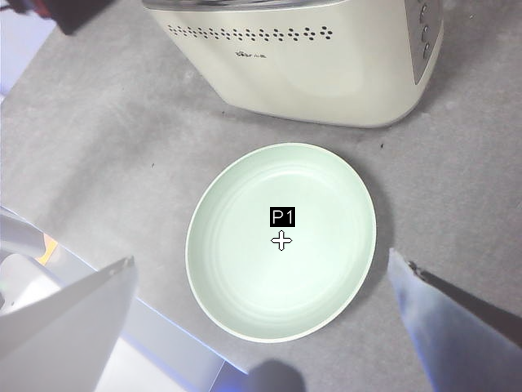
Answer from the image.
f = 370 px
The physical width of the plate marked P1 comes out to 19.8 cm.
